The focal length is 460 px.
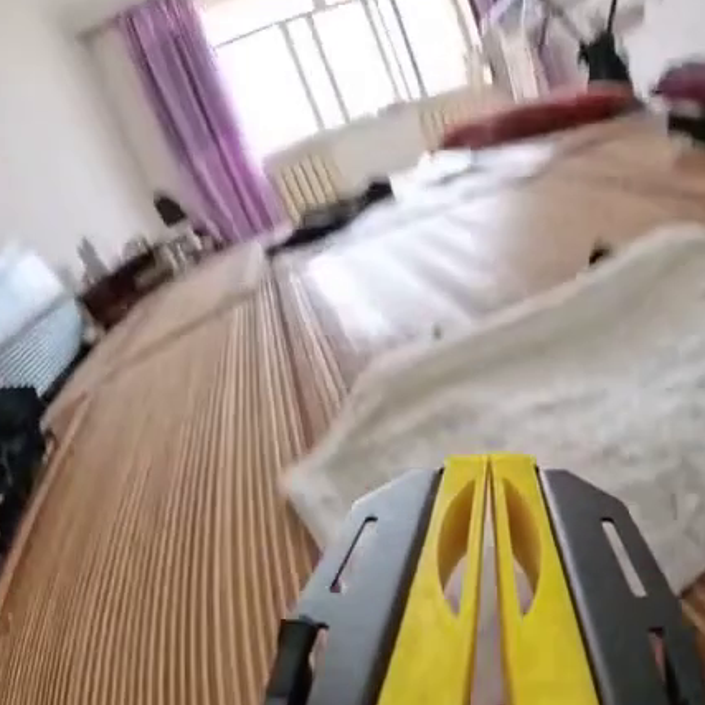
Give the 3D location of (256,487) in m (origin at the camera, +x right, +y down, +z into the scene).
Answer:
(-0.127, 0.164, 0.578)

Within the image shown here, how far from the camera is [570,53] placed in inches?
159.82

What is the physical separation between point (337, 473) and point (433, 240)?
84.7 cm

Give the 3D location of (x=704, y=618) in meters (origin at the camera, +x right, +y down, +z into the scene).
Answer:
(0.215, 0.161, 0.197)

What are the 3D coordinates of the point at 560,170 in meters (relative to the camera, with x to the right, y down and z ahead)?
(0.610, -0.599, 1.330)

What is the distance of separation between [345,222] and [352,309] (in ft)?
3.283

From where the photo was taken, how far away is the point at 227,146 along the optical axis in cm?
545.8

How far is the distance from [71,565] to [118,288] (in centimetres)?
300.9

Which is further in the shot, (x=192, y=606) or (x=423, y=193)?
(x=423, y=193)

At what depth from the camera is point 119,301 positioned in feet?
10.748

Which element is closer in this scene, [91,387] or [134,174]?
[91,387]

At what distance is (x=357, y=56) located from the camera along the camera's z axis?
5418mm

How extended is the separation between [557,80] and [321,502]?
5.502 metres

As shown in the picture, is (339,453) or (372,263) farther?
(372,263)

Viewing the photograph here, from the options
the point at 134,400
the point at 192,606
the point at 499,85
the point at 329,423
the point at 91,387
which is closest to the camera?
the point at 192,606

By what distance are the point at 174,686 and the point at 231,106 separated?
19.776 ft

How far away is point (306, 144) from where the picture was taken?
18.624 ft

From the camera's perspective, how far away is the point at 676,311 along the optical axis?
451 millimetres

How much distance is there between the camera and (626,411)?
36.0 cm

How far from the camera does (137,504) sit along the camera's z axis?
2.281 feet

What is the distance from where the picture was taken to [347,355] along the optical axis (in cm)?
78.8

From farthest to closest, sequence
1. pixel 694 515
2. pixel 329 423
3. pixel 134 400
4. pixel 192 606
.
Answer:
pixel 134 400, pixel 329 423, pixel 192 606, pixel 694 515

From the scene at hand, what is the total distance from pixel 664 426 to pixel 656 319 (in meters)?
0.179
